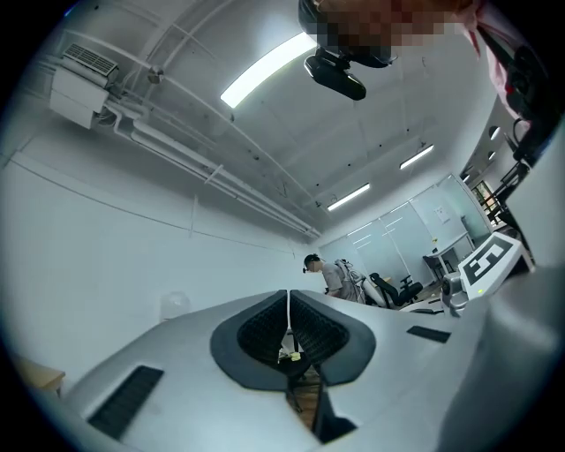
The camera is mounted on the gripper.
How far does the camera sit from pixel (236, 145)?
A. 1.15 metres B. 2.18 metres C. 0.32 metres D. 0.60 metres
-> B.
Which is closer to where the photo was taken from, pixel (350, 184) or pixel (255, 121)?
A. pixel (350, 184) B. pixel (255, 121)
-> B.
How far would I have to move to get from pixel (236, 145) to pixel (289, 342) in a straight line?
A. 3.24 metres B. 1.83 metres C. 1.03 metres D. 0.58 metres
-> A.
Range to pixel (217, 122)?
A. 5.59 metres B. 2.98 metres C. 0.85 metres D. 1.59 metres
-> D.
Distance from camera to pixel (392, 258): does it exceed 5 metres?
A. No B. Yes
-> A.
